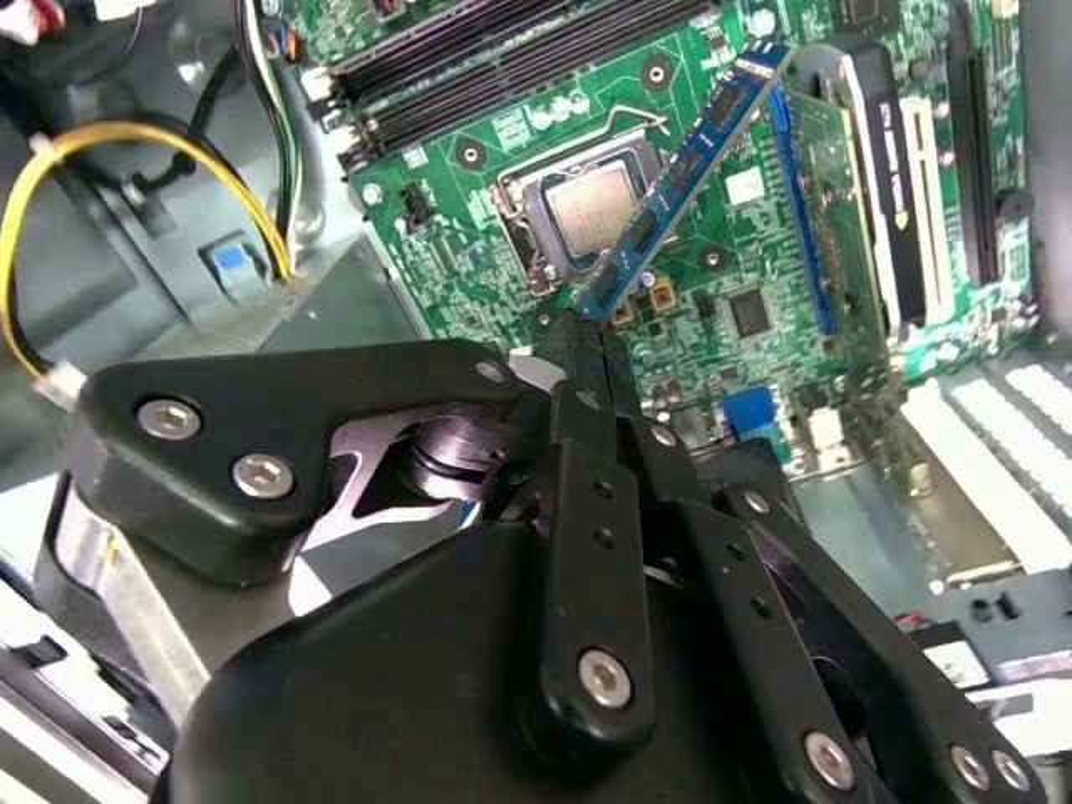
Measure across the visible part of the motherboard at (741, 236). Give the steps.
Real size: about 26.4 cm
Opposite edges: (376, 236), (1029, 236)
Size in pixels = 1029 - 376 = 653 px
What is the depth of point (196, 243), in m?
0.29
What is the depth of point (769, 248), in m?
0.27
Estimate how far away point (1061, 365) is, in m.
0.27
